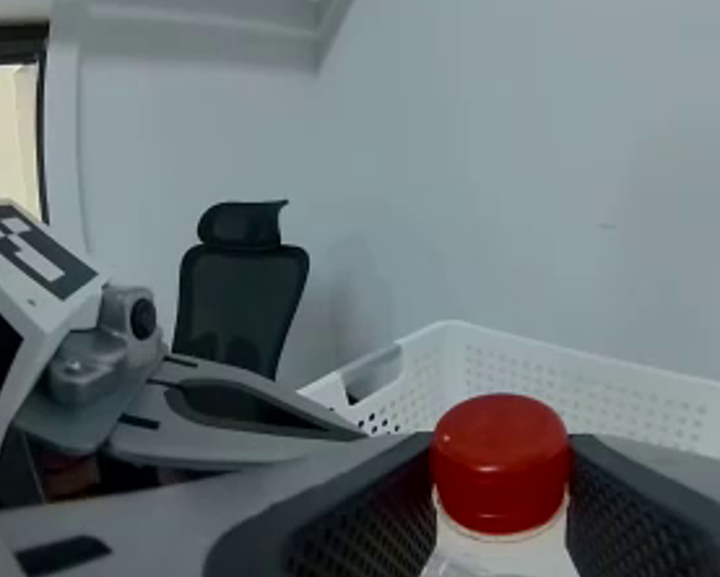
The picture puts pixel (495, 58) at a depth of 87 cm.
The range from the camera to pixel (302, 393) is 38 cm.
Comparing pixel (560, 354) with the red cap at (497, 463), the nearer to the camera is the red cap at (497, 463).
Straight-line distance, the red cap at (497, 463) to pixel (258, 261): 124 cm.
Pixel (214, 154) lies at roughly 152 cm from the camera.
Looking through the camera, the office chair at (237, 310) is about 128 cm away.
